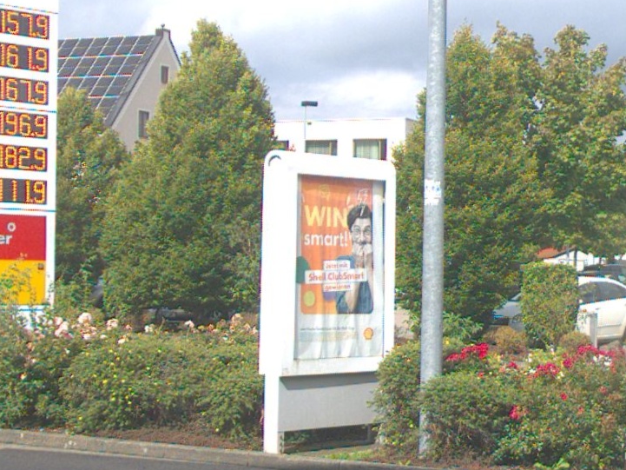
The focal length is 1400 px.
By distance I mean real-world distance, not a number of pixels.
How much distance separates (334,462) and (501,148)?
52.5 feet

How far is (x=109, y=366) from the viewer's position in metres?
13.9

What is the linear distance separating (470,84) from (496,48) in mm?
1032

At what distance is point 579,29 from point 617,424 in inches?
939

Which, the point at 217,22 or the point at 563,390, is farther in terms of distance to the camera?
the point at 217,22

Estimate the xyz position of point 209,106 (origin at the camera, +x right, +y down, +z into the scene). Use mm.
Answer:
(-2374, -2864, 33781)

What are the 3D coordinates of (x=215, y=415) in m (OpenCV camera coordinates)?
(-0.93, 1.68, 13.96)

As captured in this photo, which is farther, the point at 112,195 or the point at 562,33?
the point at 112,195

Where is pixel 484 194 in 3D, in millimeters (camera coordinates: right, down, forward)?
(3208, -738, 26386)

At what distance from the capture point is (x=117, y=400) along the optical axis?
13675 millimetres

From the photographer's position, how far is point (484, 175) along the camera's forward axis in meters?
26.1

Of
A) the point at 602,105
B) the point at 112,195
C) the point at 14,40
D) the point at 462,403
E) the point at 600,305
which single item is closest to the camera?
the point at 462,403

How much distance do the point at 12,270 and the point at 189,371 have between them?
5047 millimetres

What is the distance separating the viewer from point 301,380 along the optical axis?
13217mm

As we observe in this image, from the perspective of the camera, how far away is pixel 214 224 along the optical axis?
107 ft

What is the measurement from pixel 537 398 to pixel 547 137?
17843 millimetres

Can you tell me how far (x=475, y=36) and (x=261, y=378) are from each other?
14907 mm

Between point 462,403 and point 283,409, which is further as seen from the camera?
point 283,409

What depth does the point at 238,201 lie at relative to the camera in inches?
1287

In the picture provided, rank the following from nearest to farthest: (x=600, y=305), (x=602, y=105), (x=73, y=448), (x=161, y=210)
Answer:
1. (x=73, y=448)
2. (x=600, y=305)
3. (x=602, y=105)
4. (x=161, y=210)

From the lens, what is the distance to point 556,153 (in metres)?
30.2

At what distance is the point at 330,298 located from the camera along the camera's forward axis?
13464 mm

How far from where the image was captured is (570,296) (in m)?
24.7
